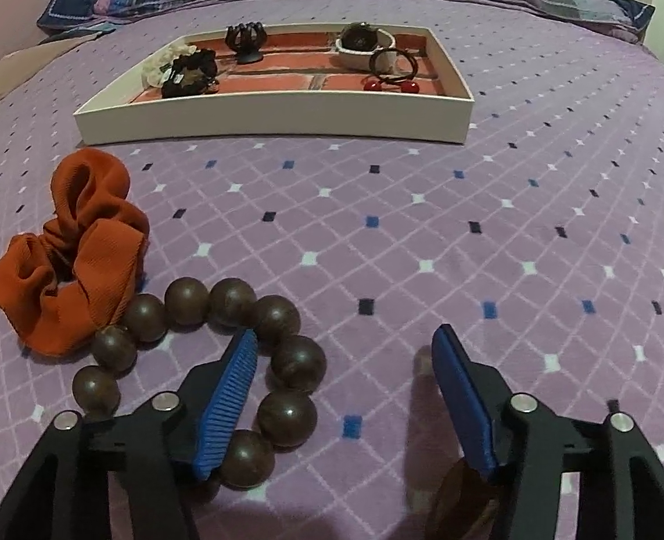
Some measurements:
Estimate the distance that separates the tray near (277, 124) and the beads near (298, 364). Answer in cm.
18.4 cm
How far is the tray near (277, 124) from where the picture was taken? Answer in cm.
23.8 cm
From the camera's point of view, is the beads near (298, 364) more than 20 cm away? Write 1 for yes and 0 for no.
0
The point at (394, 204) is how far from the camera? Answer in cm.
19.1 cm
